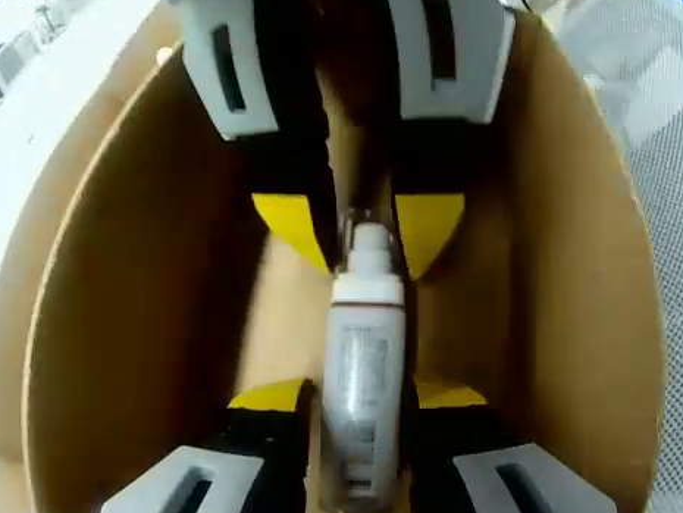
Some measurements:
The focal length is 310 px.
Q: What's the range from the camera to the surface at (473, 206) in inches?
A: 5.9 inches
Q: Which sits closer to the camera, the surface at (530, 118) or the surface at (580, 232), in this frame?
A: the surface at (580, 232)
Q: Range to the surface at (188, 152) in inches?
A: 4.3 inches
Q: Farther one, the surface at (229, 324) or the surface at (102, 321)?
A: the surface at (229, 324)
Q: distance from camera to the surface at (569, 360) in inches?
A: 3.1 inches
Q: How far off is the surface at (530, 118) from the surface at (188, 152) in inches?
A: 6.1 inches
